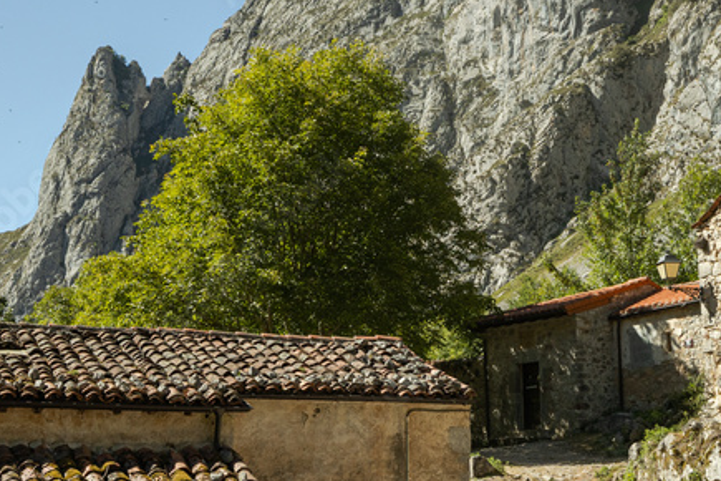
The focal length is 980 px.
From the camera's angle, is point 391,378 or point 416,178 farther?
point 416,178

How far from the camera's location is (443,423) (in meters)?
15.3

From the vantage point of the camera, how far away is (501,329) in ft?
97.7

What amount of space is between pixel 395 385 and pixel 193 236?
13.5 meters

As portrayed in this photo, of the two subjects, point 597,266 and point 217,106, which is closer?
point 217,106

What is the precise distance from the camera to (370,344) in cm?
1687

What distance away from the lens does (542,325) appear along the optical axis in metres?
28.1

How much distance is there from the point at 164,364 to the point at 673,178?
6764 centimetres

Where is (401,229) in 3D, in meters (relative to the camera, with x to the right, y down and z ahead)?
(1.22, -0.30, 28.43)

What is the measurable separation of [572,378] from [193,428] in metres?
15.9

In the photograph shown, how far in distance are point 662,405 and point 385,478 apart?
11875mm

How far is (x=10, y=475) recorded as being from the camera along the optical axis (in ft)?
38.4

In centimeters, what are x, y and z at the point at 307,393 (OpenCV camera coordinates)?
(-76, 225, 1445)

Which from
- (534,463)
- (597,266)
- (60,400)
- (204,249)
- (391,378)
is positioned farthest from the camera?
(597,266)

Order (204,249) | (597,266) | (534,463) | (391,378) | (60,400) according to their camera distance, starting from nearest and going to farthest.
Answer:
(60,400)
(391,378)
(534,463)
(204,249)
(597,266)

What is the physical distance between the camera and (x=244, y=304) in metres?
26.5

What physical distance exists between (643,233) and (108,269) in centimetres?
2758

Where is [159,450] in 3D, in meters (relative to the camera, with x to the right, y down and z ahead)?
(-2.60, 2.73, 12.95)

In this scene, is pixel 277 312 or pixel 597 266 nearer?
pixel 277 312

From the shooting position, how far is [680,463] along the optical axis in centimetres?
1590

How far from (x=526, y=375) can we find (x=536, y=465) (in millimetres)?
6066

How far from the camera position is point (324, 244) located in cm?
2763

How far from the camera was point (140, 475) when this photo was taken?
12.2 m
